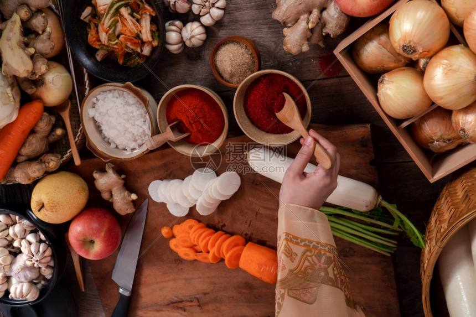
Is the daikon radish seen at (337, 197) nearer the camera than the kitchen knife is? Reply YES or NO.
YES
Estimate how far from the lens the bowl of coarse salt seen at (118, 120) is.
The bowl of coarse salt seen at (118, 120) lies at roughly 77.0 centimetres from the camera.
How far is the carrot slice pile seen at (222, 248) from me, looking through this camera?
Along the camera's viewing axis, the carrot slice pile seen at (222, 248) is 77.4 centimetres out.
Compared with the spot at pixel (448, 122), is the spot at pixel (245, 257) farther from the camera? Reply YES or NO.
YES
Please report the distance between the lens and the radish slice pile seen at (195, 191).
The radish slice pile seen at (195, 191) is at a depth of 77.3 centimetres.
